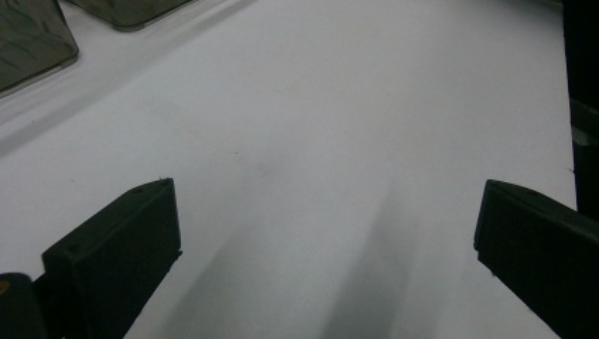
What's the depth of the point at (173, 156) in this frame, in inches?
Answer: approximately 5.5 inches
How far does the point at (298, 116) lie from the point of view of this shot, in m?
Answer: approximately 0.169 metres
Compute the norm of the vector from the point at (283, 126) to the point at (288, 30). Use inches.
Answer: approximately 3.7 inches
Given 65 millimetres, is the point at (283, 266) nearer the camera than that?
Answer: no
